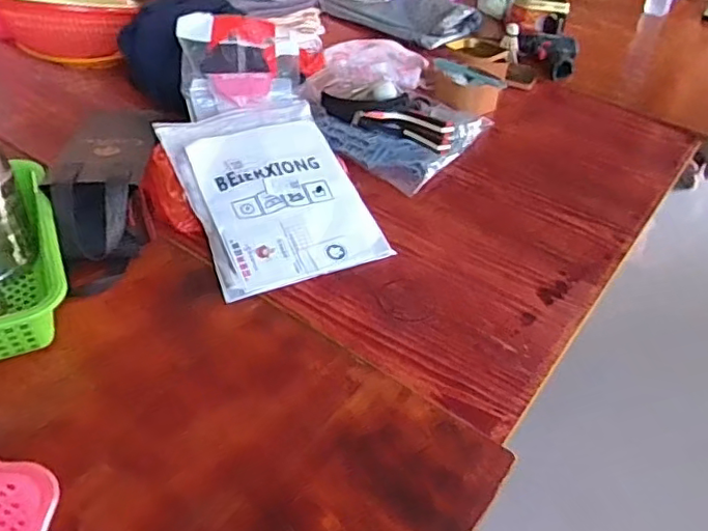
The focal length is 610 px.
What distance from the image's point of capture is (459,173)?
1.005 metres

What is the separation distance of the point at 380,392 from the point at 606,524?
1.397m

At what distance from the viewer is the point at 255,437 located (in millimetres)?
590

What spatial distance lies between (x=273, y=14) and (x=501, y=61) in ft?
1.516

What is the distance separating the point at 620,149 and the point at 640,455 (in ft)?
2.845

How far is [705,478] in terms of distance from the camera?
1483 millimetres

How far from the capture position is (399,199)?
2.986ft

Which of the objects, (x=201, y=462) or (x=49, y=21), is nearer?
(x=201, y=462)

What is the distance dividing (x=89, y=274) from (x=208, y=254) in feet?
0.468

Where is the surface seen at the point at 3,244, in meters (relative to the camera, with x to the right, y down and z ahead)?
(-0.403, -0.025, 0.726)

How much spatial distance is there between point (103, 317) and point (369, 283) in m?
0.310

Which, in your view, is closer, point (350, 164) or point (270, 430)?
point (270, 430)

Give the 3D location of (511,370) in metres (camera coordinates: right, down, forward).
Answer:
(0.178, 0.119, 0.676)

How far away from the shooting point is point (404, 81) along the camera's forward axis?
1206 mm

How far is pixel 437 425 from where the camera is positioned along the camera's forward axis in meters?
0.613

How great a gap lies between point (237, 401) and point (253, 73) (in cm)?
53.5

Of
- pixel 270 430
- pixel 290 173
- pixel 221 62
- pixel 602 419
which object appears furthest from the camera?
pixel 602 419

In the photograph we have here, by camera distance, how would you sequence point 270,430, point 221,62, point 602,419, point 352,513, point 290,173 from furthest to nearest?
point 602,419, point 221,62, point 290,173, point 270,430, point 352,513

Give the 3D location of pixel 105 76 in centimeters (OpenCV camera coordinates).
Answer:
(-46.9, -35.8, 117.7)

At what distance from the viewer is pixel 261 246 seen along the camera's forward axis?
76.8 centimetres

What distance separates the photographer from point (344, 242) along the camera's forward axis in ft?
2.607

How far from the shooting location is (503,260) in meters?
0.834

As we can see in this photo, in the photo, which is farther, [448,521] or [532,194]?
[532,194]
